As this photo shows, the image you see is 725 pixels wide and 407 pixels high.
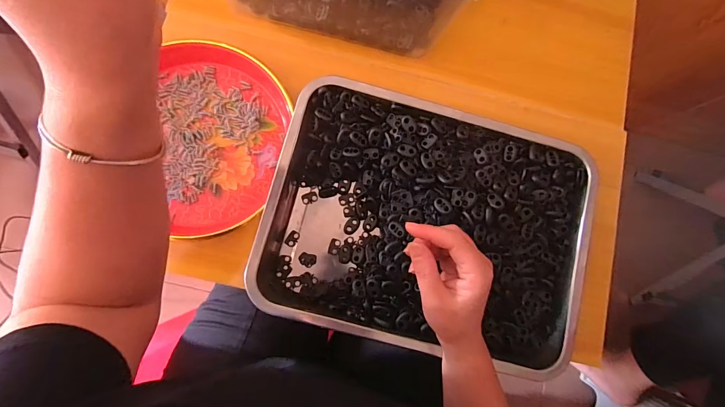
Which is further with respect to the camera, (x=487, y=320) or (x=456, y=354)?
(x=487, y=320)

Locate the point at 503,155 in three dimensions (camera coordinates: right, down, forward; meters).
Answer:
(0.162, -0.056, 0.412)

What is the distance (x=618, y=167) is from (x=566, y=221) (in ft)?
0.433

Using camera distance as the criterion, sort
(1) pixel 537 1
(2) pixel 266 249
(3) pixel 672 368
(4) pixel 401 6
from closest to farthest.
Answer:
1. (2) pixel 266 249
2. (4) pixel 401 6
3. (1) pixel 537 1
4. (3) pixel 672 368

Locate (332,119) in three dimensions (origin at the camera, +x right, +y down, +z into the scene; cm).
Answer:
(-3.4, -9.4, 40.2)

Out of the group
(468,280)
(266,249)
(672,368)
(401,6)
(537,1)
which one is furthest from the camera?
(672,368)

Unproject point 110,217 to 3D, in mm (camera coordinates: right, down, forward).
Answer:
(-148, 8, 210)

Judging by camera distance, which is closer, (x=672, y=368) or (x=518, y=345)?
(x=518, y=345)

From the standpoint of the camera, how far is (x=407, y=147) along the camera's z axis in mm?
392

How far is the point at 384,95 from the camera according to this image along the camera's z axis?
0.409m

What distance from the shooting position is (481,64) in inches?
19.59

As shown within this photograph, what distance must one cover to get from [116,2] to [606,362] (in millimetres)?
1147

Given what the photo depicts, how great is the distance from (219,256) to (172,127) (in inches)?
6.40

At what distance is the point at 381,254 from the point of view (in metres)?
0.398

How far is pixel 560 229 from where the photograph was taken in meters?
0.420

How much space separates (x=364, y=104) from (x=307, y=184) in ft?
0.370

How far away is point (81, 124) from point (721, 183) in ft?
4.761

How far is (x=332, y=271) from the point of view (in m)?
0.410

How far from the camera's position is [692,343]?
0.762 metres

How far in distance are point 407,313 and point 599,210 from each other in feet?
1.011

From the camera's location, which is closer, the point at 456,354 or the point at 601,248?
the point at 456,354

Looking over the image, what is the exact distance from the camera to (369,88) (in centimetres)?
40.7

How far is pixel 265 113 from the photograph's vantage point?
16.67 inches
